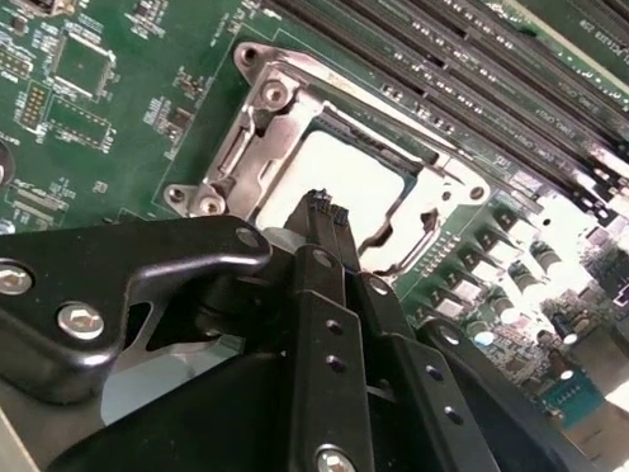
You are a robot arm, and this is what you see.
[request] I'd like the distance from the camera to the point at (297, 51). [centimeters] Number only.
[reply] 15.8
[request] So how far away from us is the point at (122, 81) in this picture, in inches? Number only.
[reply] 6.3
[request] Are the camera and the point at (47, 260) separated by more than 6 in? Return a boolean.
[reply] False
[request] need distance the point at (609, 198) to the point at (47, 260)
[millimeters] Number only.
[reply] 177
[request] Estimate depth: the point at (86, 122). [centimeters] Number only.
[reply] 16.6
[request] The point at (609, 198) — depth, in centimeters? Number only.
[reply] 17.9
